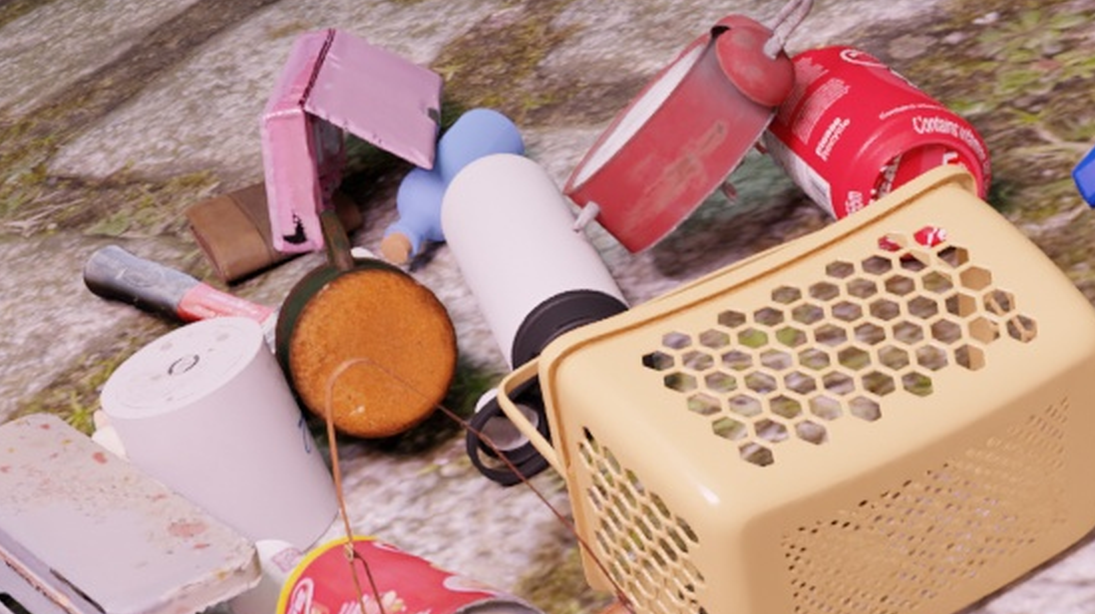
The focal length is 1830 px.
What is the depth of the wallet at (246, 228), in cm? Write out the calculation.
Opposite edges: (211, 274), (358, 208)
Actual span across the line of sight ≈ 10.6 cm
Apparent span = √((358 − 211)² + (274 − 208)²) = 161 px
Depth = focal length × actual span ÷ apparent span = 1830 × 10.6 ÷ 161 = 120.5 cm
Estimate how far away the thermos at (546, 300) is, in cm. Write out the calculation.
Opposite edges: (501, 153), (536, 475)
Actual span across the line of sight ≈ 16.5 cm
Apparent span = √((536 − 501)² + (475 − 153)²) = 324 px
Depth = focal length × actual span ÷ apparent span = 1830 × 16.5 ÷ 324 = 93.2 cm
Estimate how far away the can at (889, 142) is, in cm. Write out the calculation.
Opposite edges: (791, 58), (987, 192)
Actual span across the line of sight ≈ 11.9 cm
Apparent span = √((987 − 791)² + (192 − 58)²) = 237 px
Depth = focal length × actual span ÷ apparent span = 1830 × 11.9 ÷ 237 = 91.9 cm
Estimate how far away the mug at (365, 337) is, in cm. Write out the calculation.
Opposite edges: (274, 347), (457, 348)
Actual span across the line of sight ≈ 9.0 cm
Apparent span = √((457 − 274)² + (348 − 347)²) = 183 px
Depth = focal length × actual span ÷ apparent span = 1830 × 9.0 ÷ 183 = 90.0 cm
